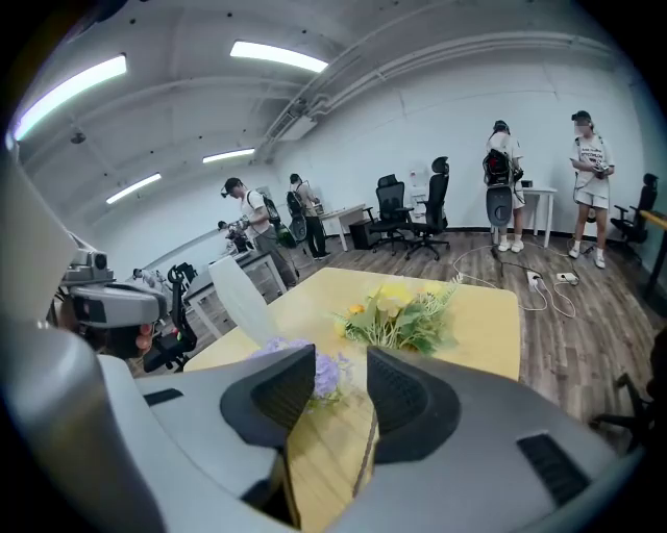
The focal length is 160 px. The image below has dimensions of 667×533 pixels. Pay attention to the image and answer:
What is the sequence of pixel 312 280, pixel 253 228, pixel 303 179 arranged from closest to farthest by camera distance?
pixel 312 280, pixel 253 228, pixel 303 179

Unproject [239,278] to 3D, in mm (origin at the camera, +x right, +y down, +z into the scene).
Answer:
(-183, 20, 271)

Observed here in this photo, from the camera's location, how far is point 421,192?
2.456 metres

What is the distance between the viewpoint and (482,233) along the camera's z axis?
213.9 cm

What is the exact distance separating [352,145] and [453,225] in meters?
2.779

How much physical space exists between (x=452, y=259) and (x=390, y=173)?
2.188 metres

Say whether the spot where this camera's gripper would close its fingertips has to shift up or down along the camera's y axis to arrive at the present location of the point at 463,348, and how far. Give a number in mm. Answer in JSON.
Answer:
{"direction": "down", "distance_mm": 82}

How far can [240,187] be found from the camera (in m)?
1.657

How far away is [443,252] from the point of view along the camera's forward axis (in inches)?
80.42

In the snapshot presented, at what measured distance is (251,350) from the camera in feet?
1.136

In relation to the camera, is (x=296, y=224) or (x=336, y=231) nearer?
(x=296, y=224)

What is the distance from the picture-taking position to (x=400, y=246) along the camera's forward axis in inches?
106.72

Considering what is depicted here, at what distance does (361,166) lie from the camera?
10.606 feet

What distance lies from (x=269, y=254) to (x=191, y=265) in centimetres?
390.4

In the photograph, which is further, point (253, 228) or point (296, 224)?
point (296, 224)

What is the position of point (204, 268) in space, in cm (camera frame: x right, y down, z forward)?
(-393.0, -0.2, 395.0)

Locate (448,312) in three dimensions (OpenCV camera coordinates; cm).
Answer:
(23.3, 9.3, 28.3)

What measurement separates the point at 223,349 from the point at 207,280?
4.027ft

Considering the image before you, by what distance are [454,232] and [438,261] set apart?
3.924ft

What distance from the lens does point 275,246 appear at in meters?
2.067

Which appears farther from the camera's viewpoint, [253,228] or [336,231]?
[336,231]

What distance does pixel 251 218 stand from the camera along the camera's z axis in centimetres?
179.8

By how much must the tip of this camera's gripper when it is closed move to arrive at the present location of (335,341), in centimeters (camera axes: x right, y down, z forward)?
(0.4, 10.4, 21.2)

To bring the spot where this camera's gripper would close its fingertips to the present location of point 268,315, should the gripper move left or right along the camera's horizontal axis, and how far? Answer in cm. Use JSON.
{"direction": "left", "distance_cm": 13.6}

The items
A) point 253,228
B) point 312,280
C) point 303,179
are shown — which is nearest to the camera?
point 312,280

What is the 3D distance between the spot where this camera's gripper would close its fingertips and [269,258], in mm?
1508

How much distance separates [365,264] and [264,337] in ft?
7.464
